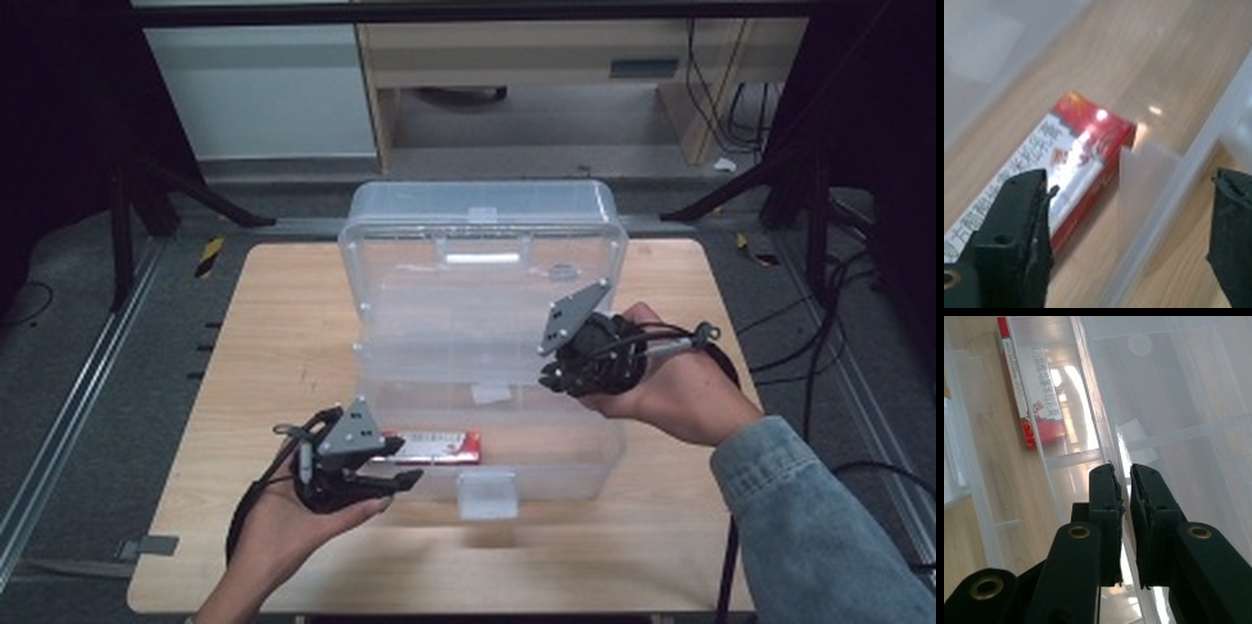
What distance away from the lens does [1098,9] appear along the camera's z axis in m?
0.30

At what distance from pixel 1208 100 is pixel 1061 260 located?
126 millimetres

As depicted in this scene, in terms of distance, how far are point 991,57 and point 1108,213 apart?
128 millimetres

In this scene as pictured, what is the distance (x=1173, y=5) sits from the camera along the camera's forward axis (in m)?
0.31

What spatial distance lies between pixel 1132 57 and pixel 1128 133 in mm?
80

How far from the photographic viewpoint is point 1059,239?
20.1 cm

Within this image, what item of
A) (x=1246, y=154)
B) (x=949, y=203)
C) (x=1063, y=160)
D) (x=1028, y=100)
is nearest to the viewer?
(x=1246, y=154)

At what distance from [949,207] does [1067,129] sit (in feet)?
0.24

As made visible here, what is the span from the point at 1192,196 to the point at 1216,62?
96 mm

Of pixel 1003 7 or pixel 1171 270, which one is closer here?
pixel 1171 270

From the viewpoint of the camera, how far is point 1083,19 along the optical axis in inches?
11.75

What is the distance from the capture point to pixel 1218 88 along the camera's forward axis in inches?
10.50

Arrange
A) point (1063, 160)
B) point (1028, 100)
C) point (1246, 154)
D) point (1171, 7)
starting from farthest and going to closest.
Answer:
point (1171, 7), point (1028, 100), point (1063, 160), point (1246, 154)

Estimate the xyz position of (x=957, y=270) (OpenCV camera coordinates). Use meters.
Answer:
(-0.023, 0.019, 0.071)

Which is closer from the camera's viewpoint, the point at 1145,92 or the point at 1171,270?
the point at 1171,270

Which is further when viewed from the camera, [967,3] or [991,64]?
[967,3]

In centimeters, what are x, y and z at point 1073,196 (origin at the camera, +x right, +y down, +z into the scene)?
(-1.1, 1.9, 19.9)

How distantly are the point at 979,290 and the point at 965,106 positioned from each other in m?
0.21

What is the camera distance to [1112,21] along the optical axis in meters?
0.30

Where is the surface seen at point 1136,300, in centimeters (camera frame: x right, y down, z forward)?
(1.8, 6.8, 20.1)

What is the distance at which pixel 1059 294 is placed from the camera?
0.20 m

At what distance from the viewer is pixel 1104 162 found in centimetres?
20.8

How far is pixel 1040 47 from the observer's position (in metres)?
0.28
